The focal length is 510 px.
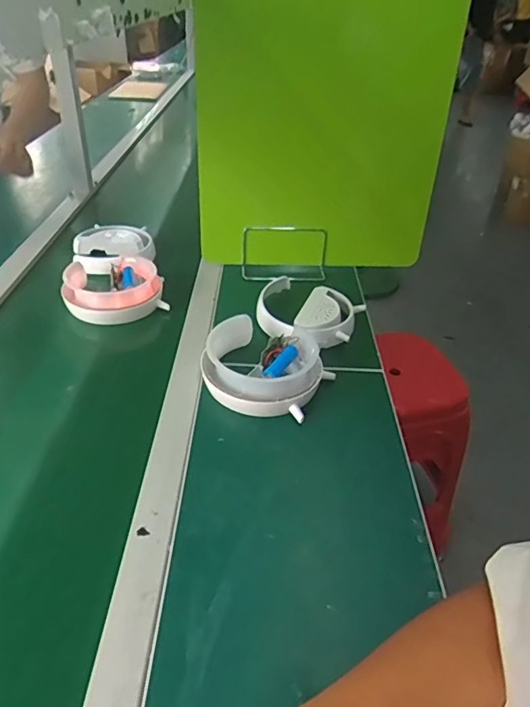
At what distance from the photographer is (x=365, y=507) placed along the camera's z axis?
531mm

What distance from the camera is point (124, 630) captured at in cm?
41.7

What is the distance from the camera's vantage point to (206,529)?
49.2 centimetres

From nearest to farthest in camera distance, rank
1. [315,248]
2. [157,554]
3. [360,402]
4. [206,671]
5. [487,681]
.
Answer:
1. [487,681]
2. [206,671]
3. [157,554]
4. [360,402]
5. [315,248]

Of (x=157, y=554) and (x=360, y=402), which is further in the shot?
(x=360, y=402)

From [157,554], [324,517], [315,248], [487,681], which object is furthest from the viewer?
[315,248]

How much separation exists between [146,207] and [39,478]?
35.12 inches

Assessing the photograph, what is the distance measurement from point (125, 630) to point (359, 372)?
42.6 centimetres

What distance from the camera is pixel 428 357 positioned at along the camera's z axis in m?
1.131

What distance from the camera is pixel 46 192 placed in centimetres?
121.6

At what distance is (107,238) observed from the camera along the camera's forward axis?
3.162 ft

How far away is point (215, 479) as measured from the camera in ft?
1.763

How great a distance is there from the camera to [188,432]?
23.32 inches

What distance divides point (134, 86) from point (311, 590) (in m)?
2.547

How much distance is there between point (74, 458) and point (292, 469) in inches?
9.39

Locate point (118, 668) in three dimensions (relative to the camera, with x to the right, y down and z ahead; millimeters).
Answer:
(-113, 243, 394)

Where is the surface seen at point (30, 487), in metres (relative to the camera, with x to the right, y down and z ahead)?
(-0.239, 0.137, 0.522)

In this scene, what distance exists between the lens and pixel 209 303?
2.722 feet

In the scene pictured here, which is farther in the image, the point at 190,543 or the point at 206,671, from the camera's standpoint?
the point at 190,543

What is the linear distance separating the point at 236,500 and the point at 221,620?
118mm

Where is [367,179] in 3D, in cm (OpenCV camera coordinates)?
(21.7, -36.9, 108.2)

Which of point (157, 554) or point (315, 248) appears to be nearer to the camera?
point (157, 554)

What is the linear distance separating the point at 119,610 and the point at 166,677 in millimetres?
69
